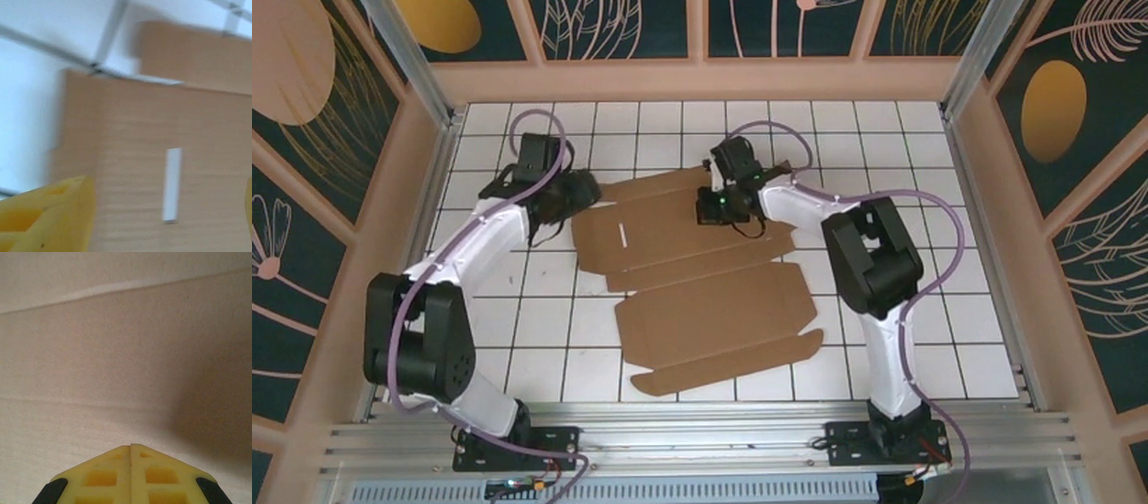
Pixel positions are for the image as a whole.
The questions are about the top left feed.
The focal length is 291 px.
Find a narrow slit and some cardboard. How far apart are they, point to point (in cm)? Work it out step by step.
Narrow slit: pixel (171, 184), depth ≈ 22.9 cm
Cardboard: pixel (247, 127), depth ≈ 26.0 cm
Difference across the image ≈ 8.0 cm
Depth difference = 26.0 − 22.9 = 3.1 cm
Total distance = √(difference across the image² + depth difference²) = √(8.0² + 3.1²) = 8.6 cm
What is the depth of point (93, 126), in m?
0.212
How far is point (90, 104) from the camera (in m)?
0.212
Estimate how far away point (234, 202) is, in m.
0.247
